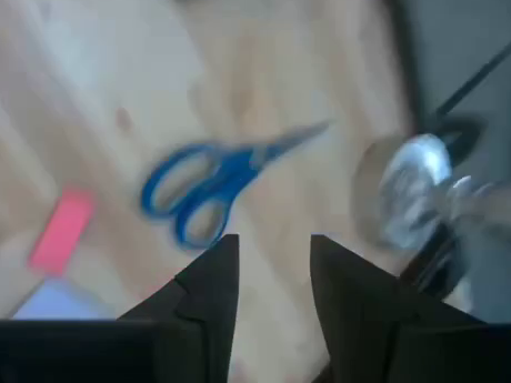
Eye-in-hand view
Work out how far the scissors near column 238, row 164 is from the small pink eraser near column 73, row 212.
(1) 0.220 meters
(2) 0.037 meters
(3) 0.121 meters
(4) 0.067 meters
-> (3) 0.121 meters
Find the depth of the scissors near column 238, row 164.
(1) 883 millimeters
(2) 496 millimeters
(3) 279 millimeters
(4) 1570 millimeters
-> (3) 279 millimeters
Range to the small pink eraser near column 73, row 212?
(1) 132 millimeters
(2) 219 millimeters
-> (2) 219 millimeters
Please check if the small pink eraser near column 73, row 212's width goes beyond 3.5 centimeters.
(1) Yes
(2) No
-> (2) No
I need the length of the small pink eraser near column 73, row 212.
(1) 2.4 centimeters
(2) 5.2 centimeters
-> (2) 5.2 centimeters
